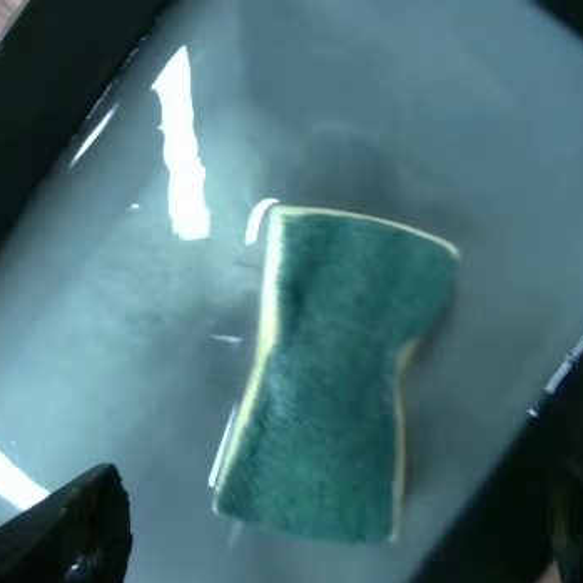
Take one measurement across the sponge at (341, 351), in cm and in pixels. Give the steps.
Physical size ≈ 8.7 cm
Endpoints: (304, 536), (368, 217)
Apparent size = √((368 - 304)² + (536 - 217)²) = 325 px
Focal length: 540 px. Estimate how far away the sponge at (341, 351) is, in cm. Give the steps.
Depth = focal length × physical size / apparent size = 540 × 8.7 / 325 = 14.5 cm
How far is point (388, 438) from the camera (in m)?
0.149
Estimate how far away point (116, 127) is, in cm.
16.7
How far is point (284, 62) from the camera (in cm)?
16.8
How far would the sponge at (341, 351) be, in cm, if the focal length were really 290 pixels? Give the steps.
Depth = focal length × physical size / apparent size = 290 × 8.7 / 325 = 7.8 cm
